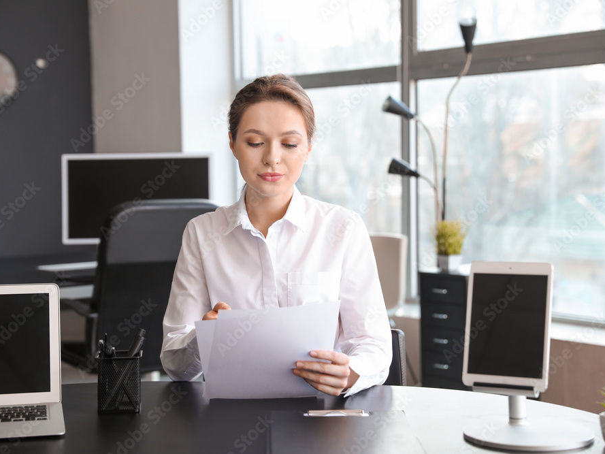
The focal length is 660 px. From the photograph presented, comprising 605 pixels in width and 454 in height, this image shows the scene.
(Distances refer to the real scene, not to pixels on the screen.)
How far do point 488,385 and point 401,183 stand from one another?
2673 millimetres

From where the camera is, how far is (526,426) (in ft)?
3.65

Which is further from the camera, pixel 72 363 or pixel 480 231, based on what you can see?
pixel 480 231

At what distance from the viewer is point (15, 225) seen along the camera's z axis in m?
4.33

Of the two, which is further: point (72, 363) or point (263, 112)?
point (72, 363)

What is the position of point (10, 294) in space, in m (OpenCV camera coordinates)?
(-0.54, 0.13, 1.22)

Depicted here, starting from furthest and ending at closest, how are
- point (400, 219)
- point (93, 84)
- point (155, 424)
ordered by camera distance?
point (93, 84)
point (400, 219)
point (155, 424)

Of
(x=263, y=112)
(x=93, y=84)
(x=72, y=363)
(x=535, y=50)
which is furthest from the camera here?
(x=93, y=84)

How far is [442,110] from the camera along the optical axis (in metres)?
3.53

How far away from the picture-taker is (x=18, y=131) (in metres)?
4.31

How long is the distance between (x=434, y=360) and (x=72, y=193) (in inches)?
85.1

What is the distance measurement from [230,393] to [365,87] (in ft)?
9.31

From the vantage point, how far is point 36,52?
4368mm

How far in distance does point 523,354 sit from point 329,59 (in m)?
3.19

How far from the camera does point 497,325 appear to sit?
1.10m

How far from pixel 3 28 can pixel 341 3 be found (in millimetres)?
2165

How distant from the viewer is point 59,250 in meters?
4.58

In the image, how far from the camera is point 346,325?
155 cm

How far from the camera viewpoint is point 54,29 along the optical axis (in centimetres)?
445

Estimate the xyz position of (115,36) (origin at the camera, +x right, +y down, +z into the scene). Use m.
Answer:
(-1.28, -1.30, 4.50)

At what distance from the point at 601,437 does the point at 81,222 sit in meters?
3.15

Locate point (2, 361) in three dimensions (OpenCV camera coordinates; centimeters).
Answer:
(-55, 25, 121)
